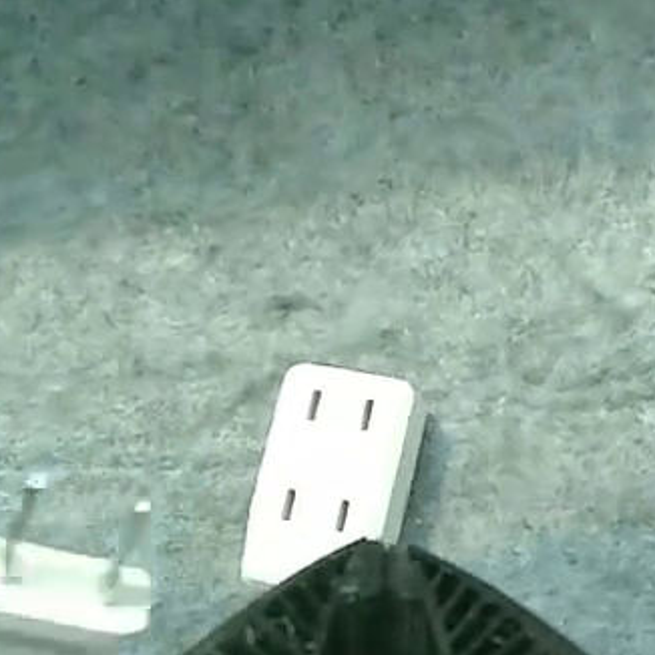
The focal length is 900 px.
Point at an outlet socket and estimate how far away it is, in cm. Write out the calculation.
Pixel: (328, 471)
Edge pixels: (260, 466), (407, 499)
Size in the image = sqrt((407 - 260)^2 + (499 - 466)^2) = 151 px
Actual size: about 3.2 cm
Distance from the camera = focal length * actual size / size in the image = 900 * 3.2 / 151 = 19.1 cm
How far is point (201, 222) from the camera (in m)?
0.226
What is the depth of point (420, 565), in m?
0.114
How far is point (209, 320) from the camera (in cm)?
22.0
